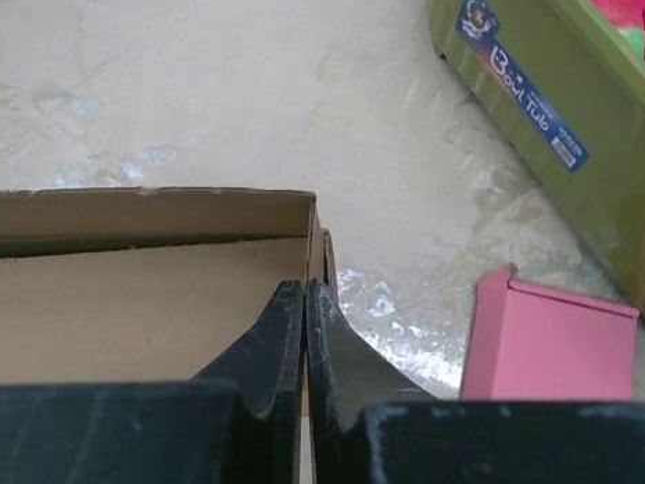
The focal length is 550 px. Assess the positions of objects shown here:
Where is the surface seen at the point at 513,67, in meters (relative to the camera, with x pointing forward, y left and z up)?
(0.311, -0.109, 0.100)

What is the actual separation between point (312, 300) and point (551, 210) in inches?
12.02

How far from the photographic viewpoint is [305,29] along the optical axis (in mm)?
427

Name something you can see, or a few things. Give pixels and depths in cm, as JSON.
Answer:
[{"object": "small pink box", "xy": [548, 336], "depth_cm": 33.2}]

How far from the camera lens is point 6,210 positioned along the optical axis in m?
0.197

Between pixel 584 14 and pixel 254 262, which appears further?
pixel 584 14

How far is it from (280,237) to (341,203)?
7.14 inches

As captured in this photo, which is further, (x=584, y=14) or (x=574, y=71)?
(x=574, y=71)

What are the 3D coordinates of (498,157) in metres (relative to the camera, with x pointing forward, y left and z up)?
(0.394, -0.127, 0.061)

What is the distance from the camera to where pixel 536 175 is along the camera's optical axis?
39.0 centimetres

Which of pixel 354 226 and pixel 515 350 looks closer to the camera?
pixel 515 350

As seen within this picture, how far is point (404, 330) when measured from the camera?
1.185 ft

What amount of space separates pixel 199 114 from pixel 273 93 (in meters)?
0.059

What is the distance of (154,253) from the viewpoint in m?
0.204

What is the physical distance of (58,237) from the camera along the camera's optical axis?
20.4cm

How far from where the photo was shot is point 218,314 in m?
0.197

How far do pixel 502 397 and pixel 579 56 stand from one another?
261 millimetres

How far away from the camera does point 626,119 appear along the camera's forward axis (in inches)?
9.73
